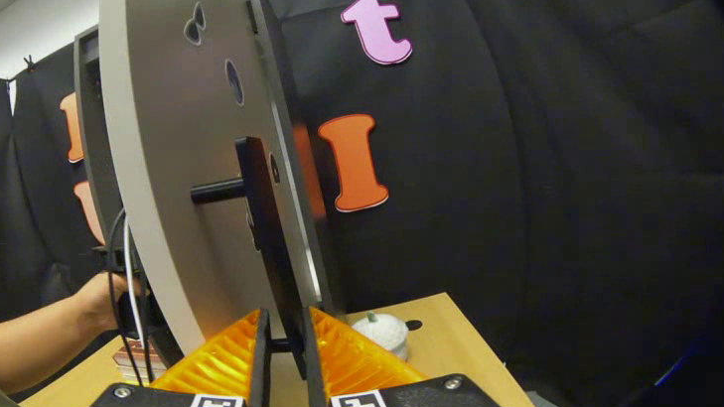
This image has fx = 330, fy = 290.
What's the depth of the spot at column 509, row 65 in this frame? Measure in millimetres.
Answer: Approximately 851 millimetres.
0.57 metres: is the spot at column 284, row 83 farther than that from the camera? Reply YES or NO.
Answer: NO
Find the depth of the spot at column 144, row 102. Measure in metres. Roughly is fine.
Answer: It's roughly 0.09 metres from the lens.
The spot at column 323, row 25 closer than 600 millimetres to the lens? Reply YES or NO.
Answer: NO
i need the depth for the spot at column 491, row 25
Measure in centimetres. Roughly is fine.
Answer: That's 86 centimetres.
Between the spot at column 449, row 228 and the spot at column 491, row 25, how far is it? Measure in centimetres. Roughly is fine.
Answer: Around 76 centimetres.
